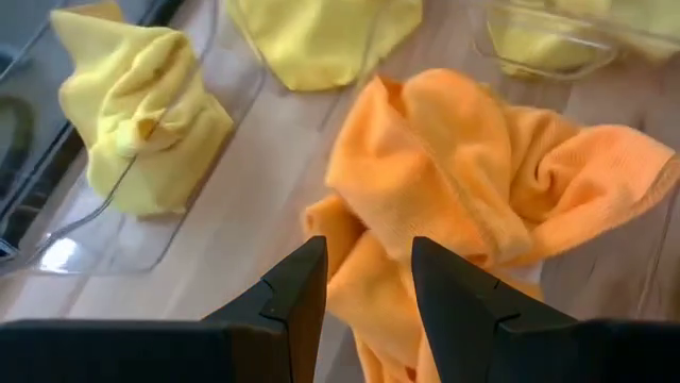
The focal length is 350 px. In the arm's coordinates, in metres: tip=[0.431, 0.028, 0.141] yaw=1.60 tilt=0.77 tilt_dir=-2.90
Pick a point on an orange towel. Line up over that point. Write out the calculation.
Orange towel: at (469, 170)
Where the gripper would land: (393, 290)
Error right in the picture: about 0.043 m
Error up in the picture: about 0.053 m
Picture right, in the arm's axes = (cos(yaw), sin(yaw)) = (cos(1.60), sin(1.60)) = (-0.029, 1.000)
Picture up, in the arm's axes = (-sin(yaw), cos(yaw)) = (-1.000, -0.029)
Move = error right * picture right + error up * picture up = 0.043 * (-0.029, 1.000) + 0.053 * (-1.000, -0.029) = (-0.054, 0.041) m
Target = tip + move = (0.431, 0.028) + (-0.054, 0.041) = (0.377, 0.069) m
Length of the move = sqrt((-0.054)^2 + 0.041^2) = 0.068 m
Lined up before moving (within 0.02 m)? 0.068 >= 0.02, so no
